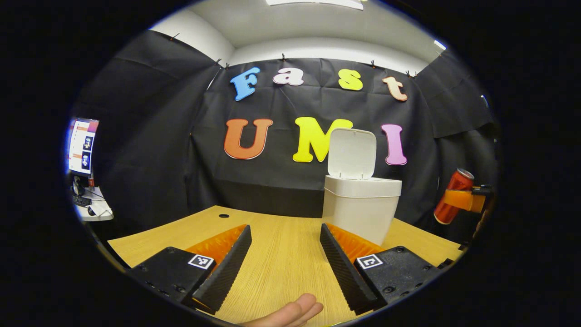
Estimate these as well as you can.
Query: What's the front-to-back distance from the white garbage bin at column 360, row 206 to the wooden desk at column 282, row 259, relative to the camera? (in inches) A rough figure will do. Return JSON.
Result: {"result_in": 2}
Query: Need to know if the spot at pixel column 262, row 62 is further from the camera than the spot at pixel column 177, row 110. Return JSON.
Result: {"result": true}
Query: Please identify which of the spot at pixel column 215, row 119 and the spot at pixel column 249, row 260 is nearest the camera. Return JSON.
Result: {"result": "spot at pixel column 249, row 260"}
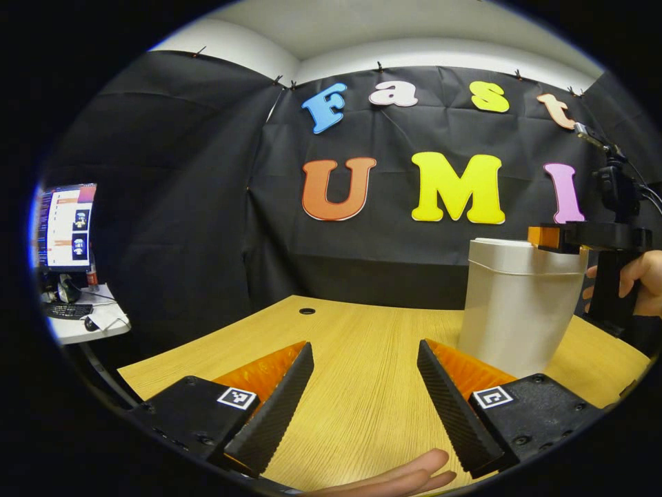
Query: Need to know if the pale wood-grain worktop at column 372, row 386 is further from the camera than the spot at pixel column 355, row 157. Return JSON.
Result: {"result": false}
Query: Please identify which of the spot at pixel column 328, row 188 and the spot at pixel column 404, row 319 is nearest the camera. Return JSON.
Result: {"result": "spot at pixel column 404, row 319"}
